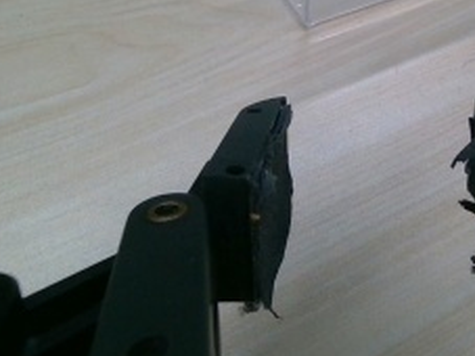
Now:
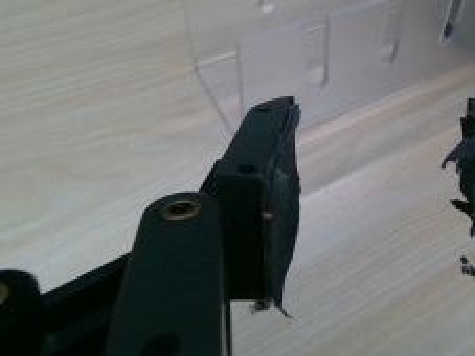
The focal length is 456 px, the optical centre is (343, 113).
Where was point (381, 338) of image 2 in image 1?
[463, 222]
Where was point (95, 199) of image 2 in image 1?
[145, 69]
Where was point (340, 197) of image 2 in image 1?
[412, 78]
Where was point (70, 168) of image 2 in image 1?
[116, 36]
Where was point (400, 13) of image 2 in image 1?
out of view
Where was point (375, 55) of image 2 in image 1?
out of view
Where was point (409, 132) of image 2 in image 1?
out of view
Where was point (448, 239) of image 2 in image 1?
out of view
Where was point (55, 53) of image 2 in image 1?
out of view
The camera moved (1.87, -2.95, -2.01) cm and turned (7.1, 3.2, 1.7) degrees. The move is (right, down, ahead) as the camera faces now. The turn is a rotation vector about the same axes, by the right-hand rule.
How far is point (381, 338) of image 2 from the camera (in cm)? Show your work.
Match in image 1: (463, 222)
Lens distortion: small
Corrected for the turn = (463, 222) rotated by (-7.1, -3.2, -1.7) degrees = (444, 279)
Parallax in x = 444 − 381 = 63 px
Pixels from centre = 444 − 343 = 101 px
Depth = (focal length × move right − pixels from centre × move ahead) ÷ parallax = (456 × 1.87 − 101 × (-2.01)) ÷ 63 = (852.72 − (-203.01)) ÷ 63 = 1055.73 ÷ 63 = 16.8 cm
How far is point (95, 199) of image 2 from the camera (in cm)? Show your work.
Match in image 1: (145, 69)
Lens distortion: small
Corrected for the turn = (145, 69) rotated by (-7.1, -3.2, -1.7) degrees = (114, 132)
Parallax in y = 132 − 199 = -67 px
Pixels from centre = 132 − 113 = 19 px
Depth = (focal length × move down − pixels from centre × move ahead) ÷ parallax = (456 × (-2.95) − 19 × (-2.01)) ÷ (-67) = (-1345.2 − (-38.19)) ÷ (-67) = -1307.01 ÷ (-67) = 19.5 cm
